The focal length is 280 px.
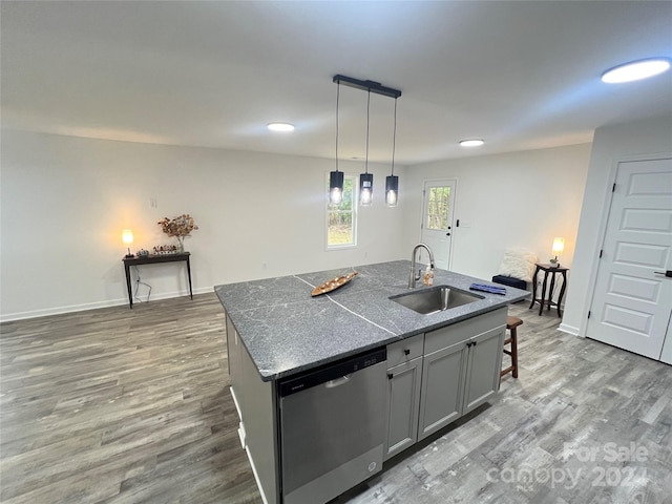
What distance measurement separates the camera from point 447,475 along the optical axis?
1.67 metres

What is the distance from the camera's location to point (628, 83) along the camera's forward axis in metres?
1.82

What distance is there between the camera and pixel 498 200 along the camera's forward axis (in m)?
4.76

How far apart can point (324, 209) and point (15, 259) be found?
442cm

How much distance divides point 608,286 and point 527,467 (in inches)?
97.9

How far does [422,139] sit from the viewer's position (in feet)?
11.6

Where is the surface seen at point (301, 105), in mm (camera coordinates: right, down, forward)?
(-278, -1193, 2307)

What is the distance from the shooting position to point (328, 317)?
1.71m

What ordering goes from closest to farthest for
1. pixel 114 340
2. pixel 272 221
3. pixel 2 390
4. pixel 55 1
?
pixel 55 1 → pixel 2 390 → pixel 114 340 → pixel 272 221

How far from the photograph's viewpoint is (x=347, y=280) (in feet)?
7.70

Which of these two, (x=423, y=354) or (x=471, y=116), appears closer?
(x=423, y=354)

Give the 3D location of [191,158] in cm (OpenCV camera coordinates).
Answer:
(-219, -143, 430)

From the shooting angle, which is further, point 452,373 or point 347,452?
point 452,373

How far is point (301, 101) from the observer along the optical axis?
2211 mm

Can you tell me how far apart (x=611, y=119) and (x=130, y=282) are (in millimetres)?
5904

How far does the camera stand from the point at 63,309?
3.82 m

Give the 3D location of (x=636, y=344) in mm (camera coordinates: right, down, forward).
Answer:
(3136, 969, 2951)

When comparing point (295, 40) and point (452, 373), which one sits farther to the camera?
point (452, 373)

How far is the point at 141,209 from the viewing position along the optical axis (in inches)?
161

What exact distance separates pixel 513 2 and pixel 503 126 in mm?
2087

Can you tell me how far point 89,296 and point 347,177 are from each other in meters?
4.64

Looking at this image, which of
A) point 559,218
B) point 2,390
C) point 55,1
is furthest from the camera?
point 559,218

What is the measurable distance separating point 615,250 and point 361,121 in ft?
9.90
